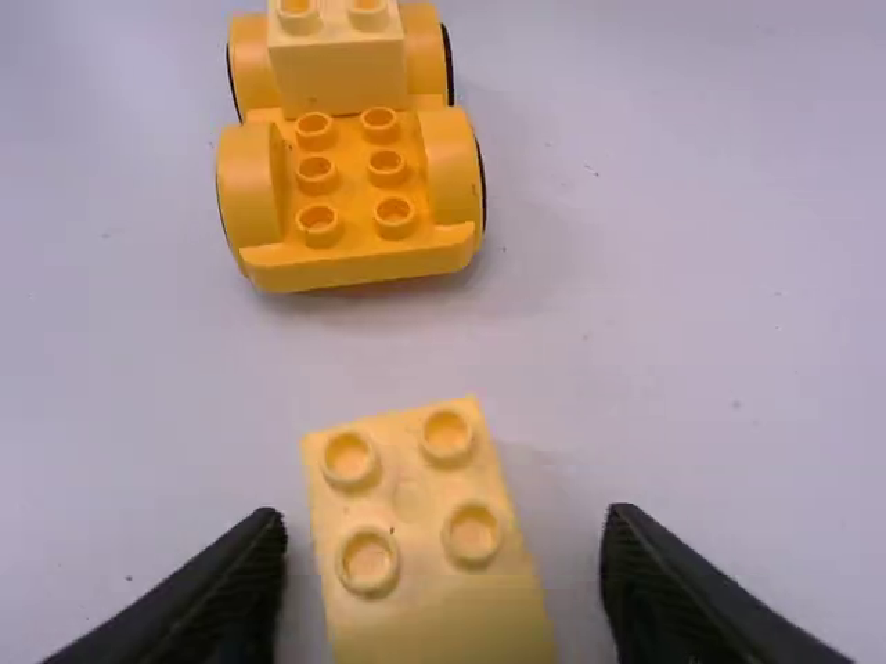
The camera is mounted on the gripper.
Q1. Which side of the fingers is the yellow block at <429, 577> on, and how far over? Reply in plain English.
A1. Should be 0.1 inches left.

